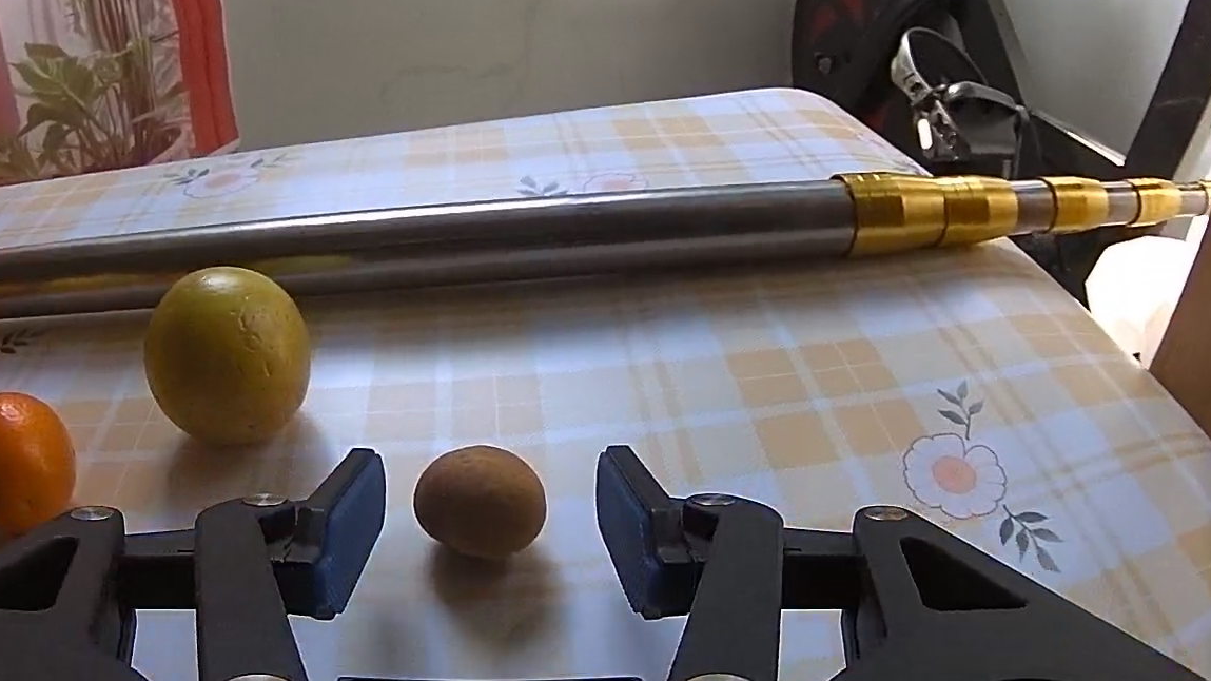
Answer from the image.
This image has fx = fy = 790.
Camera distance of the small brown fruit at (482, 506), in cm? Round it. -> 16
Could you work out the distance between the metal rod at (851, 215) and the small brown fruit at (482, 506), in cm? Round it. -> 17
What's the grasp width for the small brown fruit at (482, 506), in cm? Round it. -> 3
